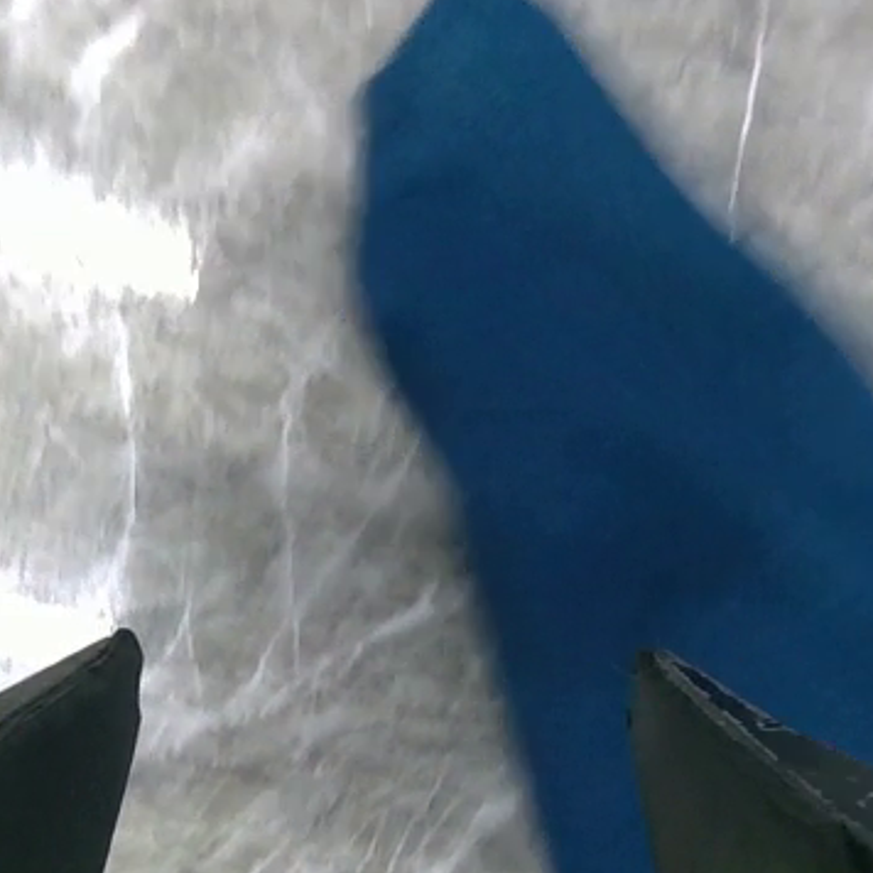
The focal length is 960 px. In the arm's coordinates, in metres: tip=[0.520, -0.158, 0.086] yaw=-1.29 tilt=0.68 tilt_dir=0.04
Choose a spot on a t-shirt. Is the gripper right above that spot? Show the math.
T-shirt: pixel (744, 570)
Where the gripper would land: (337, 559)
Error right in the picture ≈ 0.097 m
Error up in the picture ≈ -0.004 m
Picture right, in the arm's axes = (cos(yaw), sin(yaw)) = (cos(-1.29), sin(-1.29)) = (0.277, -0.961)
Picture up, in the arm's axes = (-sin(yaw), cos(yaw)) = (0.961, 0.277)
Move = error right × picture right + error up × picture up = 0.097 × (0.277, -0.961) + (-0.004) × (0.961, 0.277) = (0.023, -0.094) m
Goal = tip + move = (0.520, -0.158) + (0.023, -0.094) = (0.543, -0.252) m
Distance to move = √(0.023² + (-0.094)²) = 0.097 m
Lined up (within 0.02 m)? 0.097 ≥ 0.02, so no
